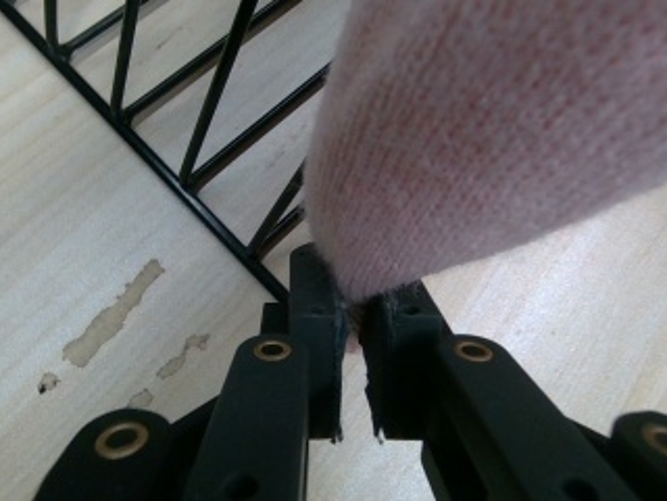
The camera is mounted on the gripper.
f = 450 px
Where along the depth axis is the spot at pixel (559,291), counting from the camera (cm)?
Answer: 16.5 centimetres
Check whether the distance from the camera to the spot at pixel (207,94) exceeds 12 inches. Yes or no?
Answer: no
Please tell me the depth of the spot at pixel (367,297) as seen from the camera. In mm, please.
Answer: 90 millimetres
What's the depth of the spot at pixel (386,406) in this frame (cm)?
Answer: 8.2 centimetres
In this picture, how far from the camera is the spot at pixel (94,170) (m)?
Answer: 0.146 metres
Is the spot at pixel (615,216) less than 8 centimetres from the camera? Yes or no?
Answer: no
